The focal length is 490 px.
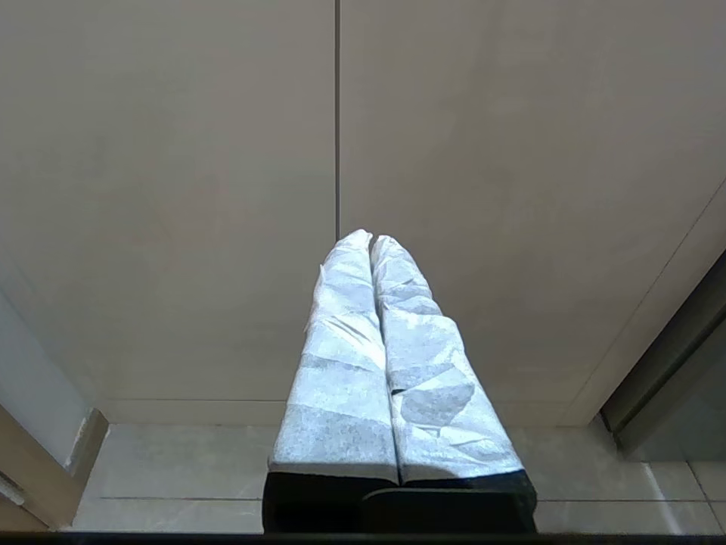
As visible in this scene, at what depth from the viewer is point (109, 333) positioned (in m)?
0.743

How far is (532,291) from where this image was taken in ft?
2.331

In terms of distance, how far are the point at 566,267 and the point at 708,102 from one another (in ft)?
0.796

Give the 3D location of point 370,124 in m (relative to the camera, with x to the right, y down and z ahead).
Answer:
(0.006, -0.151, 0.508)

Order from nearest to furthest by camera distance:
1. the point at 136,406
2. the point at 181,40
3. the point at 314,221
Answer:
the point at 181,40 → the point at 314,221 → the point at 136,406

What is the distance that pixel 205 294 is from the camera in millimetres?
688

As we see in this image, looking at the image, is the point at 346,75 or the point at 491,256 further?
the point at 491,256

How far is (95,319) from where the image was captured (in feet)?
2.351

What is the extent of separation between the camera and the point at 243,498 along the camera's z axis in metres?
0.934

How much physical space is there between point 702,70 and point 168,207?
0.568 m

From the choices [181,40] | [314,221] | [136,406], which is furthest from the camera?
[136,406]

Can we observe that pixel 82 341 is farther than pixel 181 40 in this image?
Yes

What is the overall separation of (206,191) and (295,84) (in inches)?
6.58

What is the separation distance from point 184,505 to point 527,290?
0.734m

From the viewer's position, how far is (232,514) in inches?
36.07

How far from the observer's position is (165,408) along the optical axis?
93.5 centimetres

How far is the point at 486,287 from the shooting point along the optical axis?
70.2 cm

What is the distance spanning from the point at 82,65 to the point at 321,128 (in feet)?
0.764

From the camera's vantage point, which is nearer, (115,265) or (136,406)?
(115,265)

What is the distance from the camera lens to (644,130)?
0.533 m

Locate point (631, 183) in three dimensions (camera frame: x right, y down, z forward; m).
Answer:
(0.304, -0.101, 0.582)

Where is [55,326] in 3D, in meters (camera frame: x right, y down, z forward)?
(-0.477, 0.084, 0.727)

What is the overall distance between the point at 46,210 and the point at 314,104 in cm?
35.2
